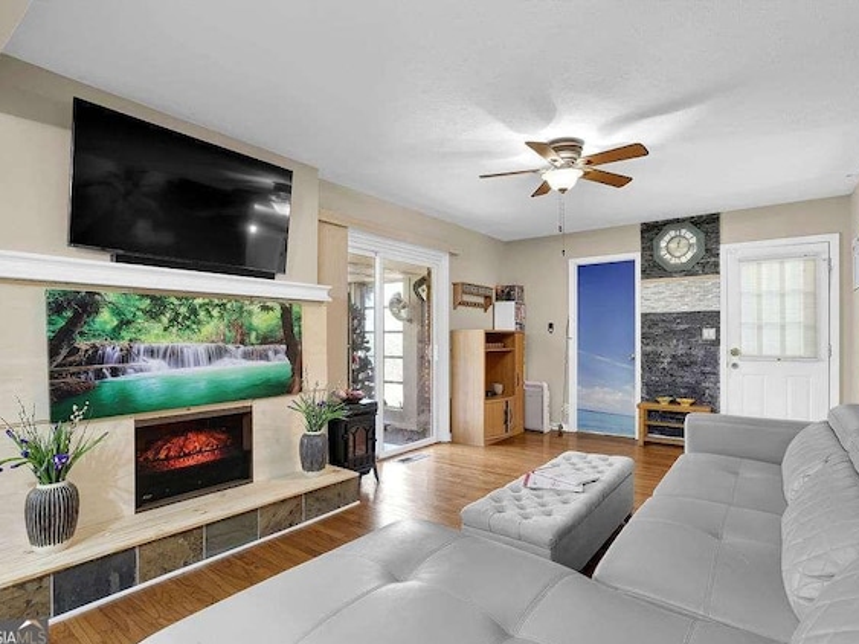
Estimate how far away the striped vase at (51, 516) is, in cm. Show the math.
Endpoints: (52, 483), (51, 550)
Real size ≈ 29.7 cm
Size in pixels = √((52 − 51)² + (550 − 483)²) = 67 px
Focal length ≈ 480 px
Depth = focal length × real size ÷ size in pixels = 480 × 29.7 ÷ 67 = 212.8 cm
